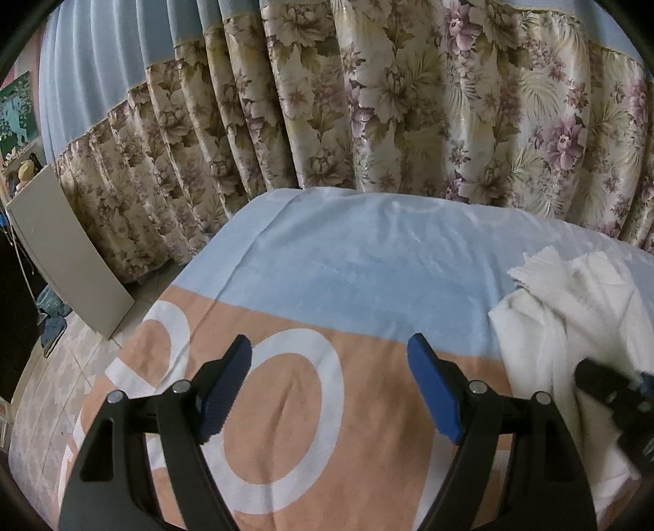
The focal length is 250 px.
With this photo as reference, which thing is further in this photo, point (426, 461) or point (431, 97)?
point (431, 97)

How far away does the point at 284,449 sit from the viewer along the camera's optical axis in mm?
135

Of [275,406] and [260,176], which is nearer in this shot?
[275,406]

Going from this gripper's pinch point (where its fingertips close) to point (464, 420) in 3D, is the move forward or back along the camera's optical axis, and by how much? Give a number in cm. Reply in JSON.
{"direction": "back", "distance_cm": 7.2}

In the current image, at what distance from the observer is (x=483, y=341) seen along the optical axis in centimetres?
17.1

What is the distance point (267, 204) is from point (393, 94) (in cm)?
31.8

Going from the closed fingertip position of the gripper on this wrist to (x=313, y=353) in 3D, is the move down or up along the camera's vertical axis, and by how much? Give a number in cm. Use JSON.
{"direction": "down", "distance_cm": 3.2}

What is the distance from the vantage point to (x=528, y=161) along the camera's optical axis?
389 millimetres

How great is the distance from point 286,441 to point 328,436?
2.9 cm

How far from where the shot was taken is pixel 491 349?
0.164m

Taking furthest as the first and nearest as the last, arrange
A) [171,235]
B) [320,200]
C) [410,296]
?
[171,235]
[320,200]
[410,296]

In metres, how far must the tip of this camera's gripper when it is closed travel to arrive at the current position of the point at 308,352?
0.070

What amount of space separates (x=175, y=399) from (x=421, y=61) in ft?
2.052

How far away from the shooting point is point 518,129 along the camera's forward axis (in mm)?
370

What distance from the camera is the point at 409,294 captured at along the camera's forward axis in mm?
219

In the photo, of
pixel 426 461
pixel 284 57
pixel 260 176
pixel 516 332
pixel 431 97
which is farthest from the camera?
pixel 260 176

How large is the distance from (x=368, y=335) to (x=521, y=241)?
0.232m

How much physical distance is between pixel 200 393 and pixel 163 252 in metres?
1.446

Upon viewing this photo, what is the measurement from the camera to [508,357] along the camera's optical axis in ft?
0.469

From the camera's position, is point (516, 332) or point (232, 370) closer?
point (232, 370)

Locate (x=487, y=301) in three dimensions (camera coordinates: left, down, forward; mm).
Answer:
(-148, 31, 197)

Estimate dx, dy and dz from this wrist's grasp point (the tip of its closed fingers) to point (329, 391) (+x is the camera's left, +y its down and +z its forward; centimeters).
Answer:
(-0.2, 5.3, 3.5)

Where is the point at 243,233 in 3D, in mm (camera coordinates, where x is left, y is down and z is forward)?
(112, -47, 321)

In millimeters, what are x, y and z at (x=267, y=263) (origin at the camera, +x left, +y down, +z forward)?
(65, -5, 272)

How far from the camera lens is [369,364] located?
0.177m

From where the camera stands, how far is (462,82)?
32.1 centimetres

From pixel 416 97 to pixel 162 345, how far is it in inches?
24.57
